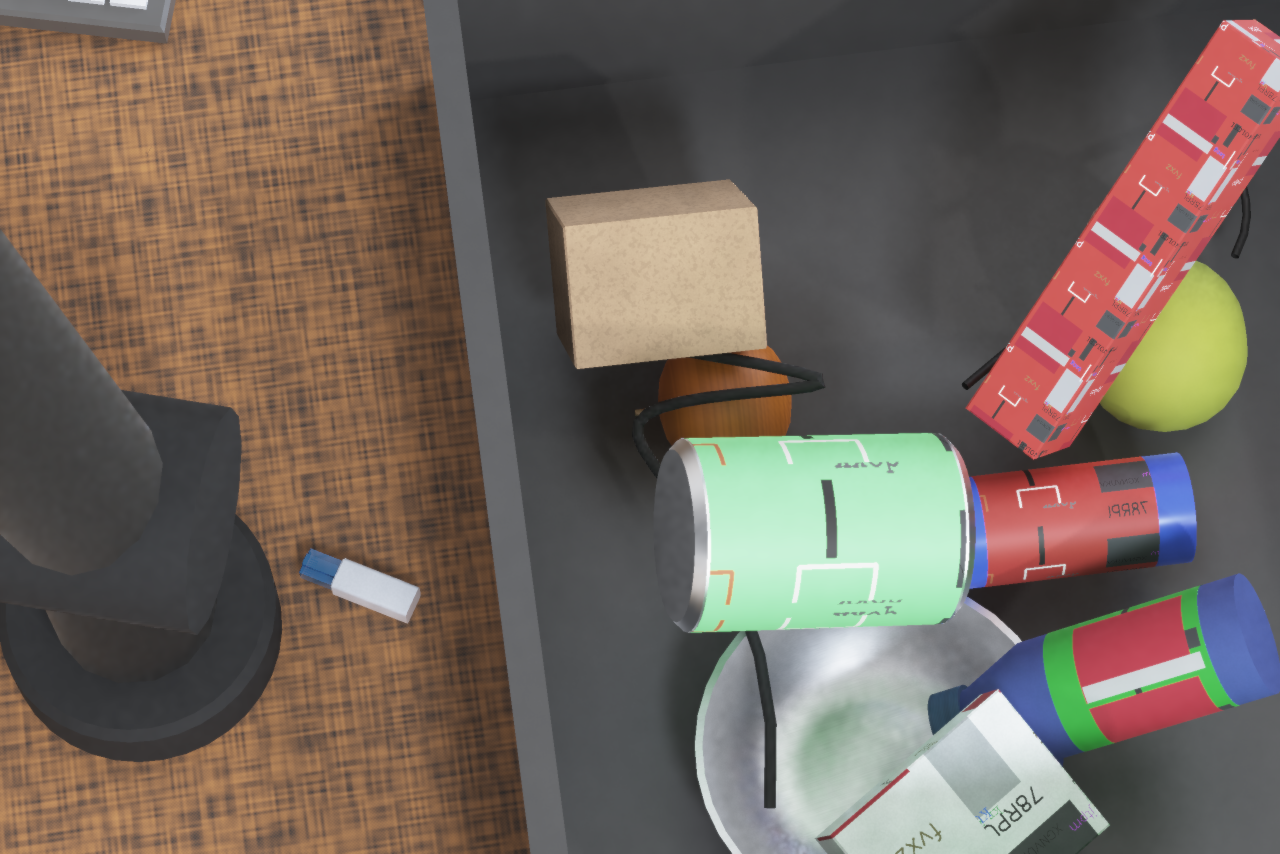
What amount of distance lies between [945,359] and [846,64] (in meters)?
0.147

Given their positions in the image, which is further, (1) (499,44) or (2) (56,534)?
(1) (499,44)

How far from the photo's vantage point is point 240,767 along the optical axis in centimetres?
149.5

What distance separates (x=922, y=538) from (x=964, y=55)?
1.036 ft

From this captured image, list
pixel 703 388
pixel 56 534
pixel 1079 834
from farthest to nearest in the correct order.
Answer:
pixel 703 388 → pixel 1079 834 → pixel 56 534

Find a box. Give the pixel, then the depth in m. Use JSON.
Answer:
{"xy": [972, 795], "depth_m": 1.397}

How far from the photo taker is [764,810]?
1.474m

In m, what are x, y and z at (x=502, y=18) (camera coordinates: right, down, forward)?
(-0.058, -0.172, 1.542)

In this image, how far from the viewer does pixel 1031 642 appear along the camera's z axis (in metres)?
1.430

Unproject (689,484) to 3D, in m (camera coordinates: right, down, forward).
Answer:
(0.019, 0.022, 1.367)

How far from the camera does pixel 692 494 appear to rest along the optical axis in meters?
1.365

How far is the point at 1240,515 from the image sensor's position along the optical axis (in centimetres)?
153.1

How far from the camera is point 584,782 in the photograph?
58.62 inches

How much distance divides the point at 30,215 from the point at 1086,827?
1.756ft

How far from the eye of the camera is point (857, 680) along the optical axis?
59.06 inches

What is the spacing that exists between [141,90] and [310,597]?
0.252 metres

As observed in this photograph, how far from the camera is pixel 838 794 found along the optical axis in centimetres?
148.2

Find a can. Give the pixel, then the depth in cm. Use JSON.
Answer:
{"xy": [813, 531], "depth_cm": 136.7}

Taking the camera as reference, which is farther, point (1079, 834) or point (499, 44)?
point (499, 44)
